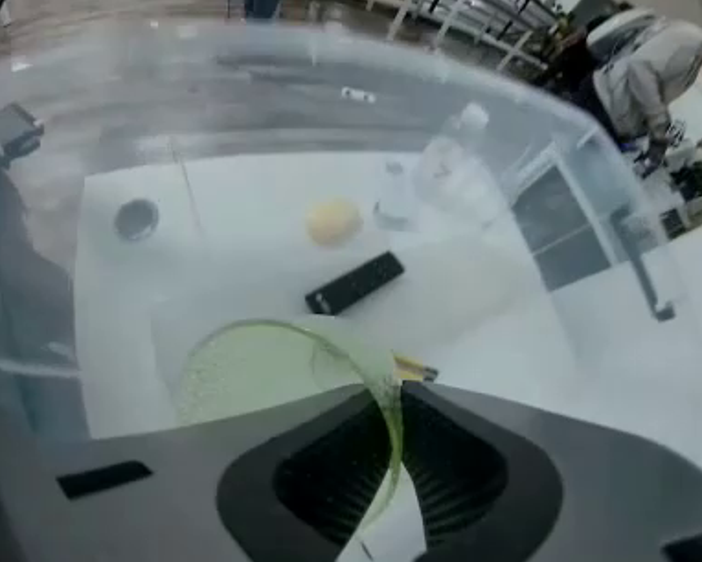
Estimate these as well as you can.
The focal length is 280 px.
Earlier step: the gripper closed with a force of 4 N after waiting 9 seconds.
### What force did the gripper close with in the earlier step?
The gripper closed with a force of 4 N.

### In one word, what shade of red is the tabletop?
White.

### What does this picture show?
A gripper holds a translucent greenish round-rimmed item above a white table with a black bar-shaped object, a yellow rounded object and clear bottles, while a person is in the background.

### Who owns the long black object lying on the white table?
The photo can't tell.

### Estimate depth: the black bar @ 353,285.
39.9 cm.

### Is distance camera to the surface at 162,307 smaller than 10 cm? Return a boolean.
False

### Guess how far the surface at 622,70 is from the lens.
67.0 cm.

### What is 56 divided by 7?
56 divided by 7 is 8.

### From the viewpoint of this shot, is the surface at 454,309 under 22 cm away? Return a boolean.
False

